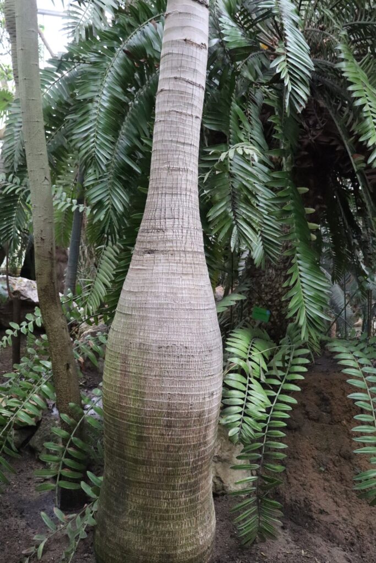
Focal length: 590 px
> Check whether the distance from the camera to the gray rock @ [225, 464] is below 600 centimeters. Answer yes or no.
Yes
